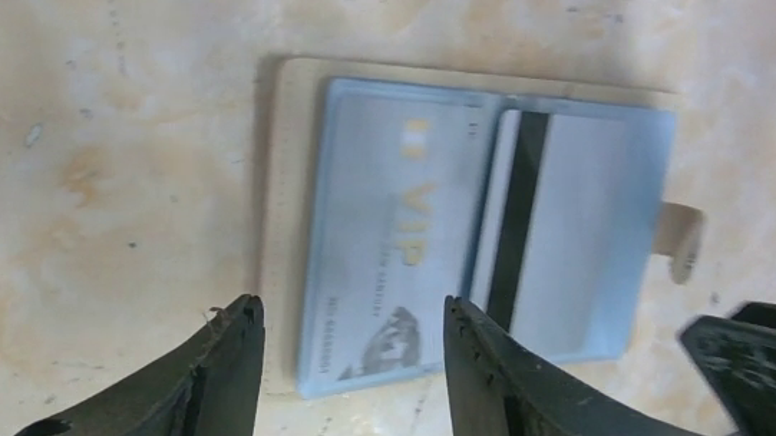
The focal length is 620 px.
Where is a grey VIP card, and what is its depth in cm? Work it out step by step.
Location: (406, 135)
Edge pixels: (381, 381), (413, 86)
Size in pixels = sqrt((413 - 381)**2 + (381 - 86)**2) = 297 px
Physical size ~ 9.4 cm
Distance from the camera = focal length * physical size / size in pixels = 620 * 9.4 / 297 = 19.6 cm
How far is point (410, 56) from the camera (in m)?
0.184
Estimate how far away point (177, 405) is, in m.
0.083
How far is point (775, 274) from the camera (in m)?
0.291
